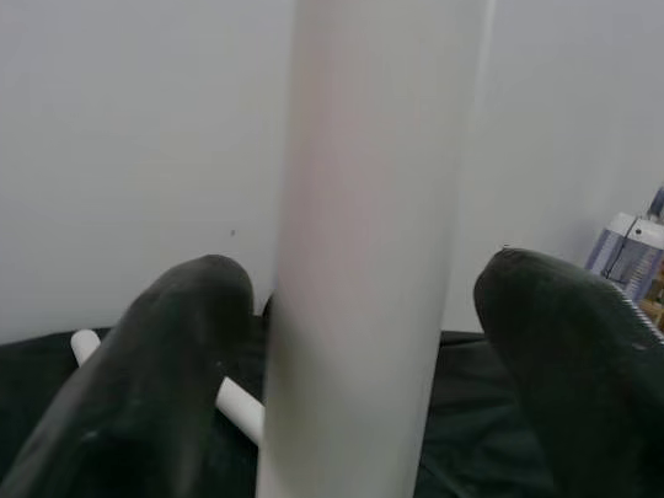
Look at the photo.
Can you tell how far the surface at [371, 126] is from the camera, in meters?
0.078 meters
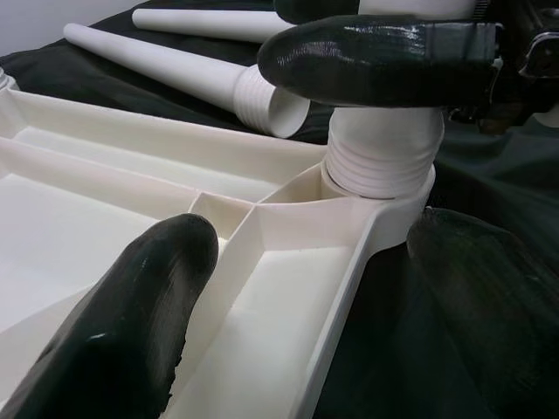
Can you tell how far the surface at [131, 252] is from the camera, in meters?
0.070 meters
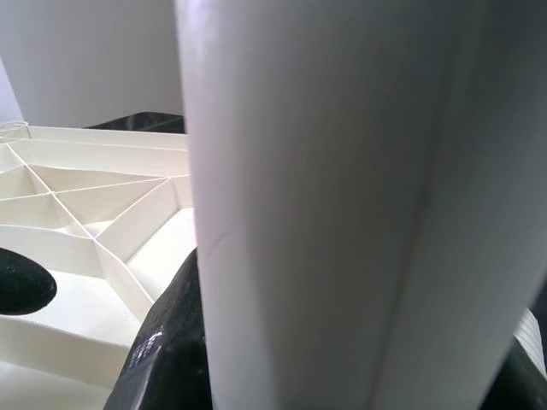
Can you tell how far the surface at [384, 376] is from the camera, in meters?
0.064 meters
